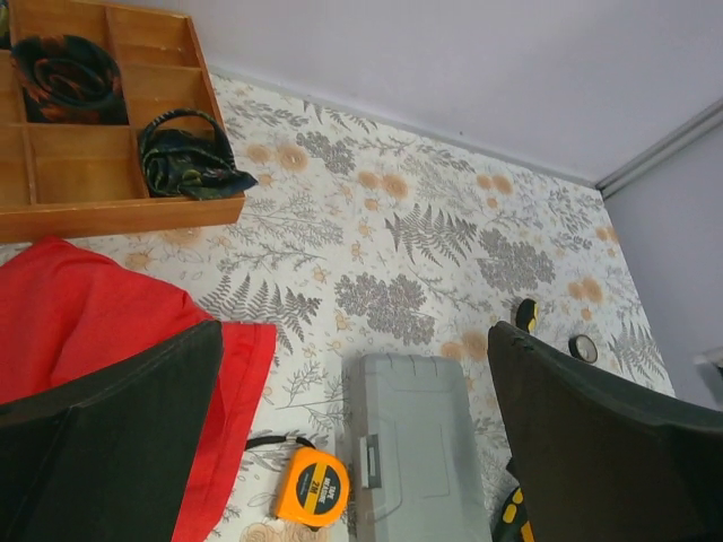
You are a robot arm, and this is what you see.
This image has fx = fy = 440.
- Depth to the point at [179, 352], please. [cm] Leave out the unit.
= 11.6
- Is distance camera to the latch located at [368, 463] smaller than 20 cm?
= no
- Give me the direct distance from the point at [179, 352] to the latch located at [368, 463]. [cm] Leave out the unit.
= 30.2
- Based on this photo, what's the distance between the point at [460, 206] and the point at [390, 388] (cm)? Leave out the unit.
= 33.4
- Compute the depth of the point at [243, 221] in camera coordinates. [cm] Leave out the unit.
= 47.8
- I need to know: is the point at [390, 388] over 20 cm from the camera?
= yes
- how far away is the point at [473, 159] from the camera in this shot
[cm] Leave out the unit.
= 71.2
